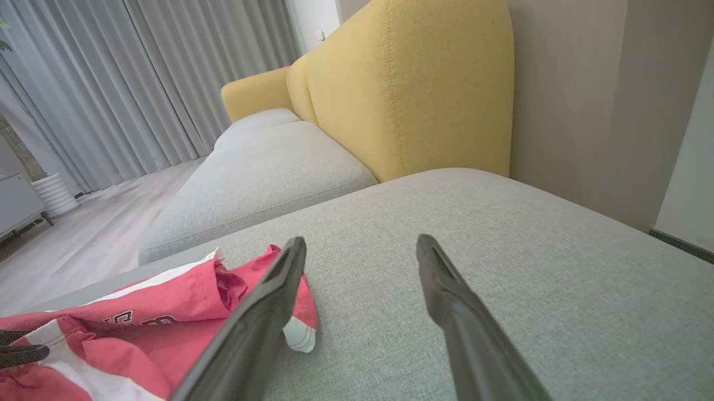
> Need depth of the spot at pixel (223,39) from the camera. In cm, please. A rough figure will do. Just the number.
290
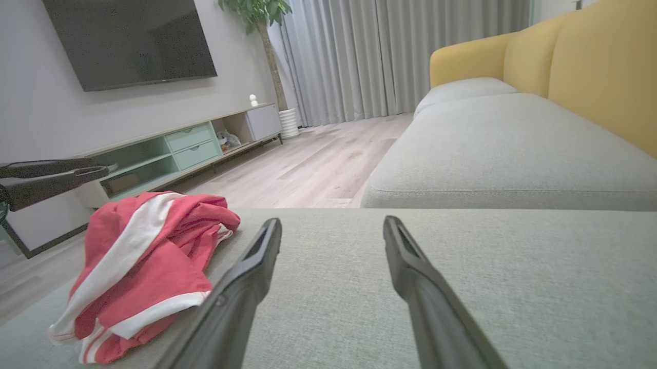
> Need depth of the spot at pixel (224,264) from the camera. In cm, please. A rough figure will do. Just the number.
32
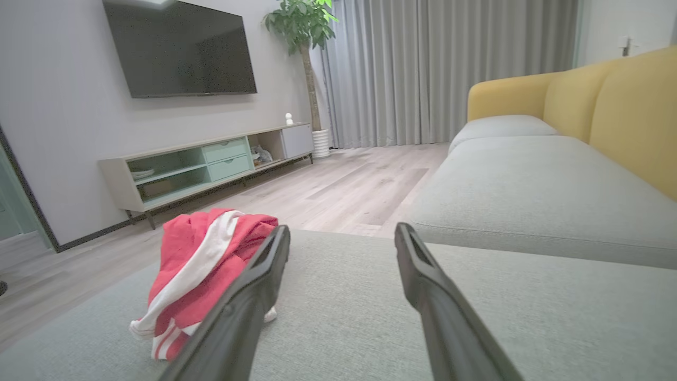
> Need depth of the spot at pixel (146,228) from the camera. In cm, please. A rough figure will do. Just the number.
181
